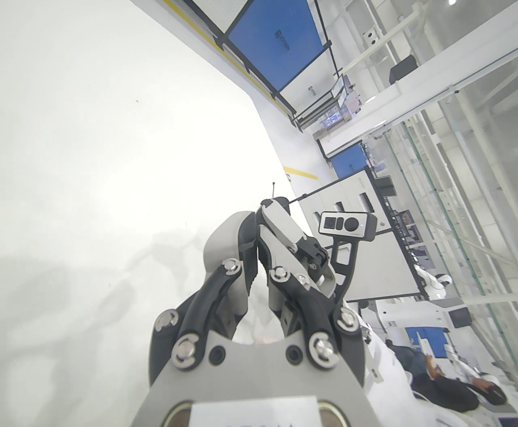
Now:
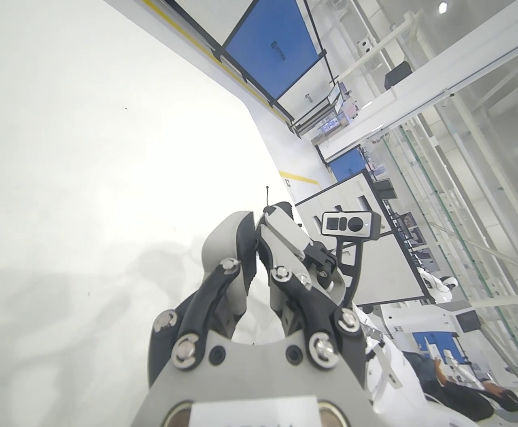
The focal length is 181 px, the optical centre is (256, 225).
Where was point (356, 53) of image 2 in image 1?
[361, 44]
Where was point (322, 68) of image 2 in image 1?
[327, 60]
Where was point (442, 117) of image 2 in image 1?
[446, 114]
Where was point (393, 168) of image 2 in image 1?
[394, 165]
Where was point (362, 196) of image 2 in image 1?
[364, 193]
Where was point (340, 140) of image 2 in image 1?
[341, 135]
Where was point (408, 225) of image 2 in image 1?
[405, 222]
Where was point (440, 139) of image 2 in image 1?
[442, 137]
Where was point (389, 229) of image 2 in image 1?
[388, 226]
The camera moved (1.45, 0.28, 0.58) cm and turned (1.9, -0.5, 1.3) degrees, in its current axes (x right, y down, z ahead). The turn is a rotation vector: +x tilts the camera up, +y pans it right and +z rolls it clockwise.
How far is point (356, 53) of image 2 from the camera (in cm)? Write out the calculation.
Match in image 1: (361, 44)
Lens distortion: small
Corrected for the turn = (361, 44) rotated by (-1.9, 0.5, -1.3) degrees = (356, 53)
Shift in x = 356 − 356 = 0 px, too small to triangulate
Depth by eye ≈ 379.2 cm
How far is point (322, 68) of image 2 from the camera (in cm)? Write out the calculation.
Match in image 1: (327, 60)
Lens distortion: small
Corrected for the turn = (327, 60) rotated by (-1.9, 0.5, -1.3) degrees = (323, 69)
Shift in x = 323 − 322 = 1 px, too small to triangulate
Depth by eye ≈ 263.0 cm
